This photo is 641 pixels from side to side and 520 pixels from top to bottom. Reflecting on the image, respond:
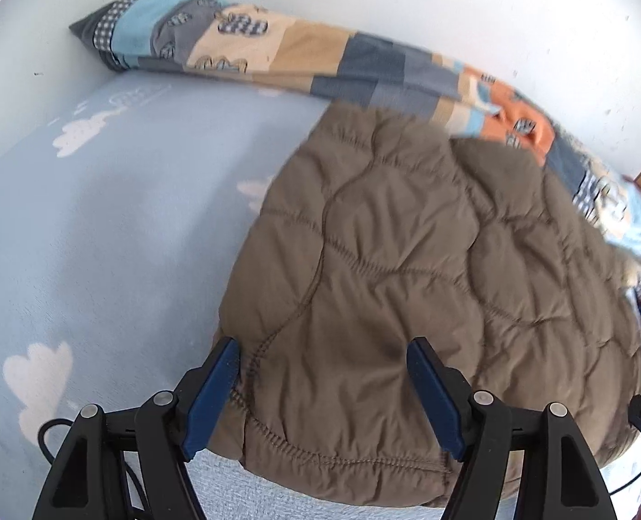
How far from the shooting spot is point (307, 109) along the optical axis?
0.419 meters

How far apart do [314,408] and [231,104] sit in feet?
1.464

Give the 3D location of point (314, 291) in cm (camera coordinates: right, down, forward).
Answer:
(-0.3, 1.5, 13.2)

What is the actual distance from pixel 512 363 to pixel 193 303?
0.214m

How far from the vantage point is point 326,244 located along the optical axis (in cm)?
14.8

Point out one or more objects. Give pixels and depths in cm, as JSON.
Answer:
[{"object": "bed", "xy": [98, 237], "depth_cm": 20.9}, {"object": "brown quilted jacket", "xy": [417, 255], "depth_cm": 14.5}]

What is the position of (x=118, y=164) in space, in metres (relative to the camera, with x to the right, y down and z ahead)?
(-0.251, -0.120, 0.268)

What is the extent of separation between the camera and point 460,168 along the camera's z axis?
0.202 meters

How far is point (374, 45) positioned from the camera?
40.2 centimetres

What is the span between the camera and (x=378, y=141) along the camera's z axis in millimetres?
205

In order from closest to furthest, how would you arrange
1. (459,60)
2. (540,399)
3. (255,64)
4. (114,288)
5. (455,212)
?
1. (540,399)
2. (455,212)
3. (114,288)
4. (255,64)
5. (459,60)

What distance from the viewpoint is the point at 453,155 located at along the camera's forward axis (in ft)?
0.682

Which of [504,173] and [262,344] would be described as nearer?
[262,344]

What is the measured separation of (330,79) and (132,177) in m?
0.358

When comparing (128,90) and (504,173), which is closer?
(504,173)

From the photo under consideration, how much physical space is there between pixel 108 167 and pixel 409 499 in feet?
1.369

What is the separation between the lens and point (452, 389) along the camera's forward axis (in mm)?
73

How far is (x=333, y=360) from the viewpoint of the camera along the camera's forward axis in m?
0.114
